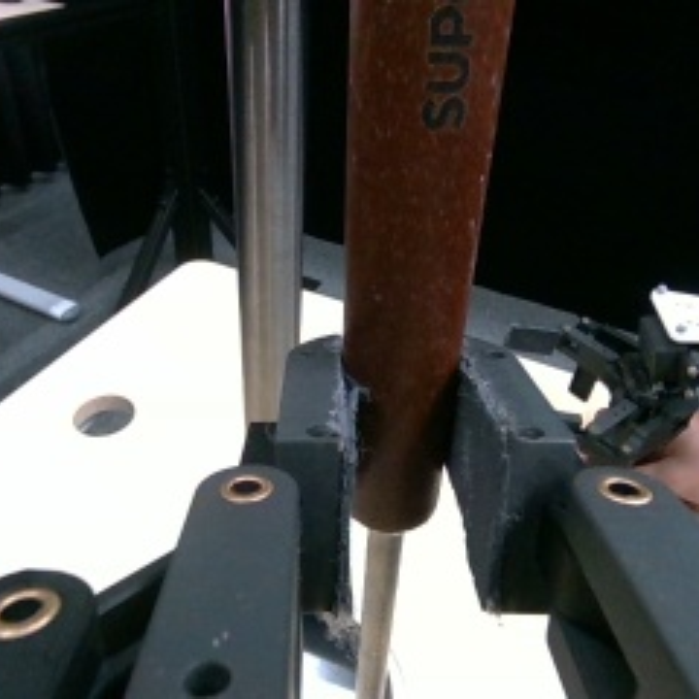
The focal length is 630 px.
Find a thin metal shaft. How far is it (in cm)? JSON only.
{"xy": [388, 572], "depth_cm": 13.0}
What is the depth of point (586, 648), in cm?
6.8
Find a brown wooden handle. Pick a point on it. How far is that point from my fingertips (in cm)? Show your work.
Where the fingertips would meet: pixel (394, 391), depth ≈ 11.4 cm
Brown wooden handle: pixel (429, 45), depth ≈ 7.0 cm
Ahead = object depth − fingertip depth = 7.0 − 11.4 = -4.4 cm
Right of the fingertips ≈ 0.0 cm
Down from the fingertips ≈ -4.1 cm
Distance = √(ahead² + right² + down²) = √((-4.4)² + 0.0² + (-4.1)²) = 6.0 cm
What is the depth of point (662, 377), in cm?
42.0
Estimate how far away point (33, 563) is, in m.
0.419
